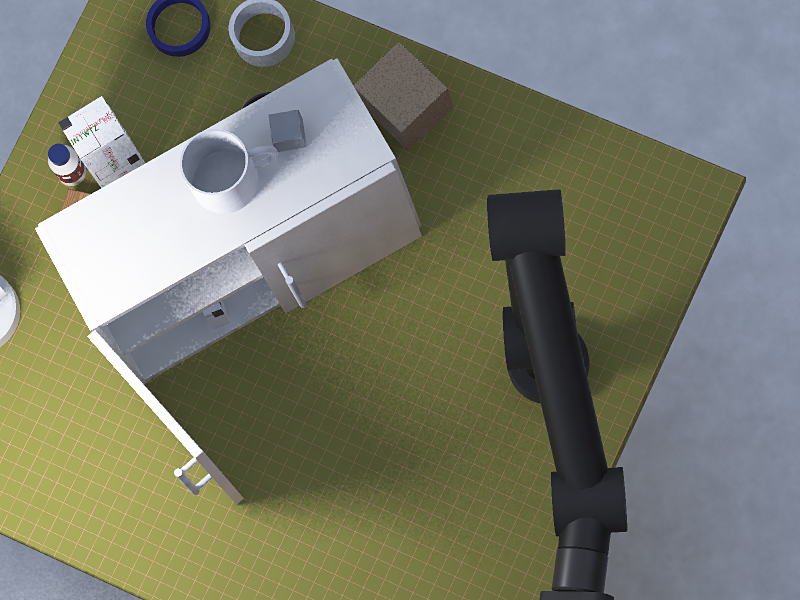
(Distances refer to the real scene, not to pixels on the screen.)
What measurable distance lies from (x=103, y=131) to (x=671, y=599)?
4.638ft

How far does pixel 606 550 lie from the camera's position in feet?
13.29

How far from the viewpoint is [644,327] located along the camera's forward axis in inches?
169.47

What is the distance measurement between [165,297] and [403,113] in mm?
440

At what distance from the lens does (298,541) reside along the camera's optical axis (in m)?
4.28

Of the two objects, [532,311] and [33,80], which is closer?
[532,311]

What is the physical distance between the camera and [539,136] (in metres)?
4.39

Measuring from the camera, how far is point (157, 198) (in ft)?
13.39

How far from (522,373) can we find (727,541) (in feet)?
3.17

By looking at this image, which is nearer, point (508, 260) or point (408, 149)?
point (508, 260)

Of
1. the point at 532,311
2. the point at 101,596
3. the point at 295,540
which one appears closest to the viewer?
the point at 532,311

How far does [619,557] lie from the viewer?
5.12m

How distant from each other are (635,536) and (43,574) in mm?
1023

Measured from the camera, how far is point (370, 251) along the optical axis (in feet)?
14.15

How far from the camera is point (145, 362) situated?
4361mm

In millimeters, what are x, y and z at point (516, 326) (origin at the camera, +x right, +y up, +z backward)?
(158, -36, -4104)

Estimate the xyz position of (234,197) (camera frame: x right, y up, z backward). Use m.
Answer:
(-0.220, 0.136, -4.012)

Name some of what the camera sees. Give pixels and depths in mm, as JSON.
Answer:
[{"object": "bottle", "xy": [66, 164], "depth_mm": 4382}]
